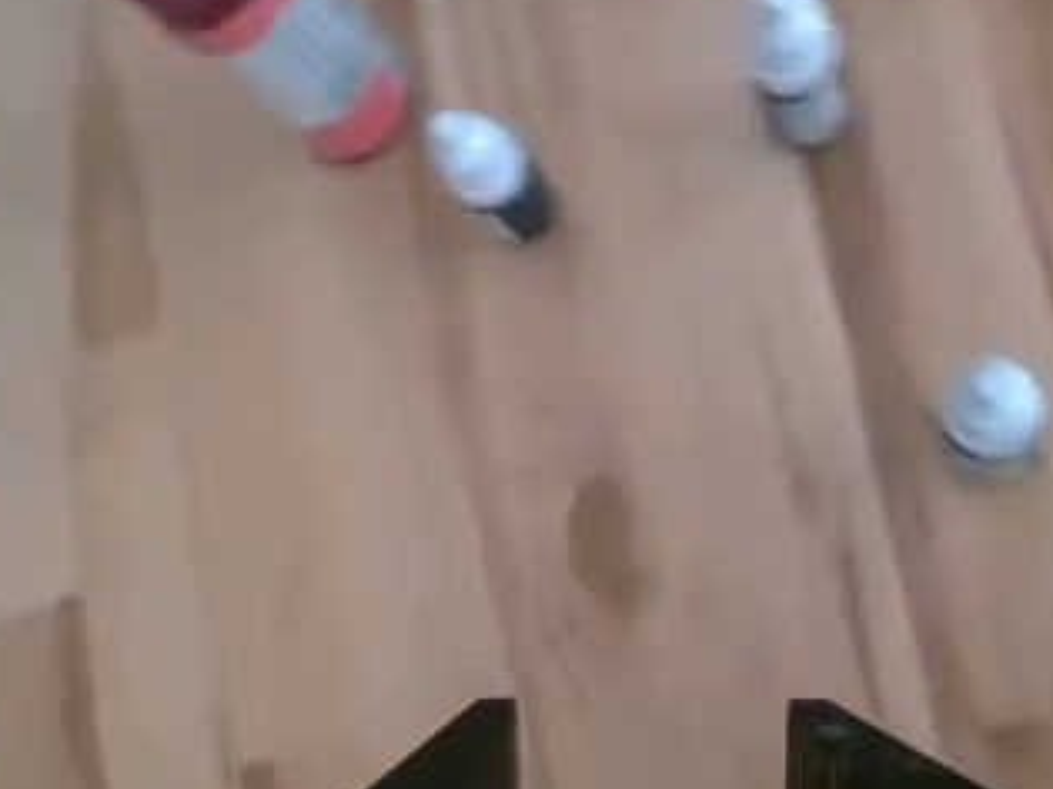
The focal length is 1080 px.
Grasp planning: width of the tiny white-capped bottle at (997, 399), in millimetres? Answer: 19 millimetres
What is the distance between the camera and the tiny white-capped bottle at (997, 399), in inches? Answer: 7.6 inches
